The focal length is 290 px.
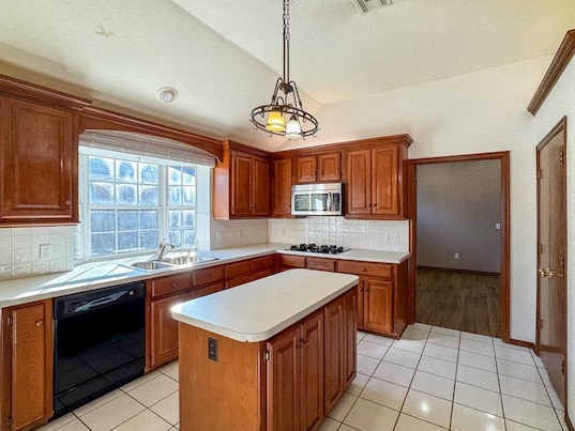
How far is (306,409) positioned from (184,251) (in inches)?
101

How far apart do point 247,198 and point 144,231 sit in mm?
1343

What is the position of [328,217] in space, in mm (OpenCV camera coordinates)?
(605, 30, 4248)

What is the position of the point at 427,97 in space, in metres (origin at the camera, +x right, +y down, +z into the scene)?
(1.69, -1.42, 3.40)

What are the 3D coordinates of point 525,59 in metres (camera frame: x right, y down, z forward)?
(2.42, -1.59, 2.83)

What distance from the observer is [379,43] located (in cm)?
259

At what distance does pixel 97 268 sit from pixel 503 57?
4.40 m

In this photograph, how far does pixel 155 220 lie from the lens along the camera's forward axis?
3668 mm

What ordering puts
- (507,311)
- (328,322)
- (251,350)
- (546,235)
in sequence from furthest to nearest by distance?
(507,311)
(546,235)
(328,322)
(251,350)

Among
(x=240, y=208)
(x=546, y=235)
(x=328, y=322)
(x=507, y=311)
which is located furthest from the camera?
(x=240, y=208)

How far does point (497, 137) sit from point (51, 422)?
4.59m

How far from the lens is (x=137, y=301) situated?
247 cm

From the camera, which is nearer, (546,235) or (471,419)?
(471,419)

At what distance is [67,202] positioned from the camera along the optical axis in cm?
230

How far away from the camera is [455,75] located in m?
3.20

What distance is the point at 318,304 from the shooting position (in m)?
1.71

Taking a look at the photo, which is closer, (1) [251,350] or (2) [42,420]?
(1) [251,350]

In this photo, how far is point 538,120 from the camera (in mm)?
2742

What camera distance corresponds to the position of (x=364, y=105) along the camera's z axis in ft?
12.6

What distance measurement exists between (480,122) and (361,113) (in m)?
1.42

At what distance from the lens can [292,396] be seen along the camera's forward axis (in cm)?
155

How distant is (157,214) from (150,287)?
4.48ft

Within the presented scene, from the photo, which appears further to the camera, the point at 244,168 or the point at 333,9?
the point at 244,168
